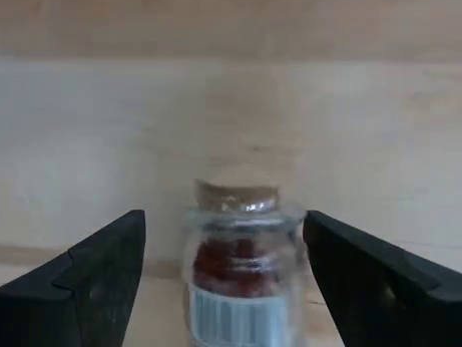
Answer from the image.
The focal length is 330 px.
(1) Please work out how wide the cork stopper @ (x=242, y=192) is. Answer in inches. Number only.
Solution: 0.7
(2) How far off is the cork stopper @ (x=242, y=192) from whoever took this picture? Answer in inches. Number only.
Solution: 4.9
